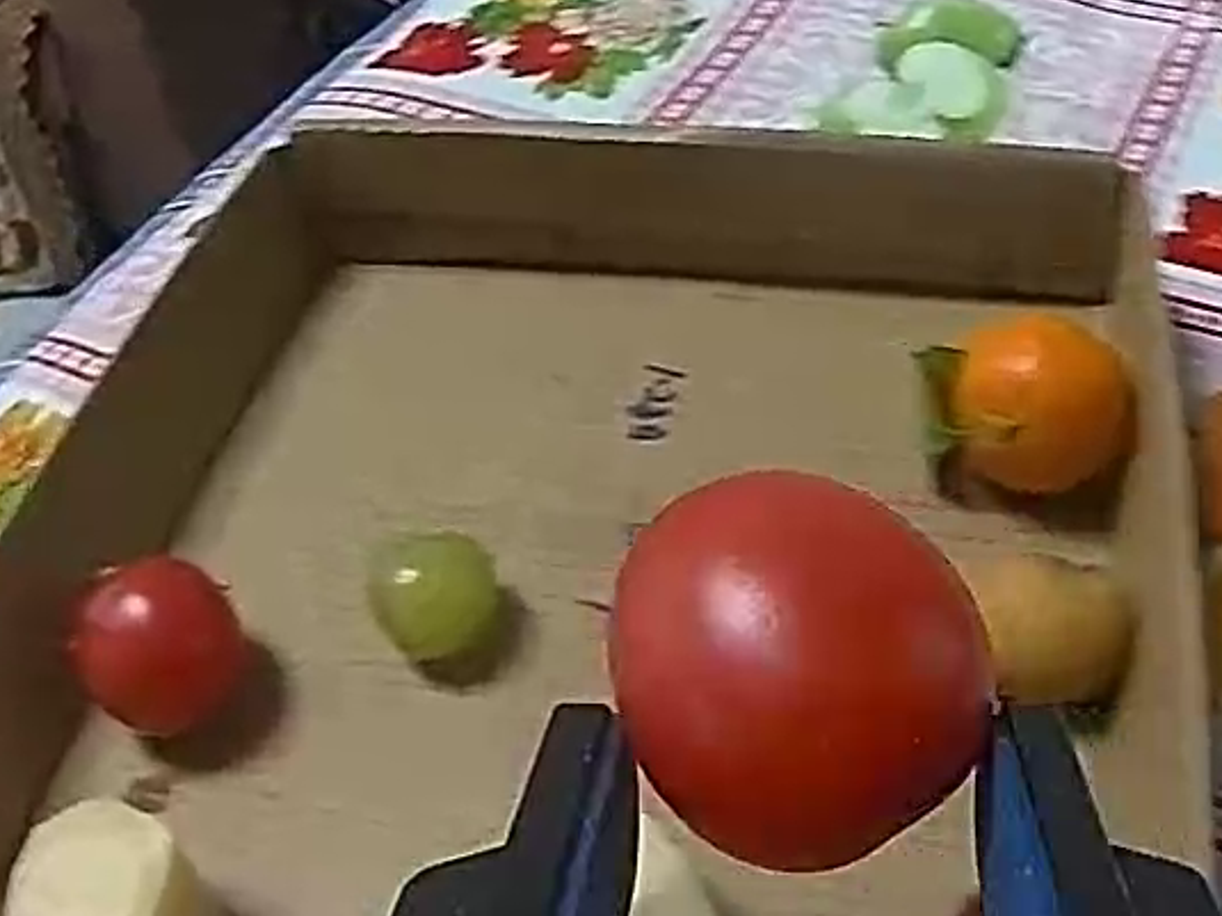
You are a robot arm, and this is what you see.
Which fits the blank to make this true, farther from or closer to: 'the small tomato at (154, 645) is ___ the camera than the large red tomato at (798, 661)'? farther from
Suppose a lens blur is added that grows stronger with distance from the camera. Which of the small tomato at (154, 645) or the large red tomato at (798, 661) would be more blurred? the small tomato
Compared with panning right, does panning the camera left carry more or less chance of the large red tomato at (798, 661) blocking the middle of the view? less
Drawing a vertical line through the small tomato at (154, 645), how many of the large red tomato at (798, 661) and the small tomato at (154, 645) lie strictly to its left in the picture: none or one? none
